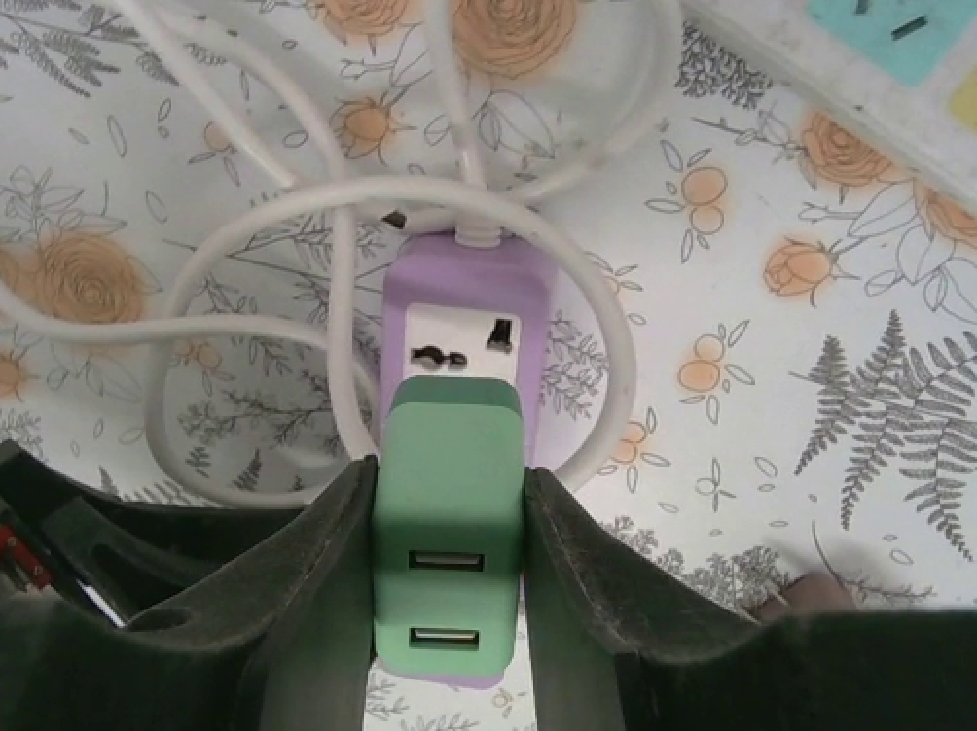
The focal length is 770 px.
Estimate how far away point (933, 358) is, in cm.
23.8
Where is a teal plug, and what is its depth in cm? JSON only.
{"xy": [448, 506], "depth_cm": 12.8}
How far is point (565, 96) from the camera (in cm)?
22.4
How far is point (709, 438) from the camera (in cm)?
25.9
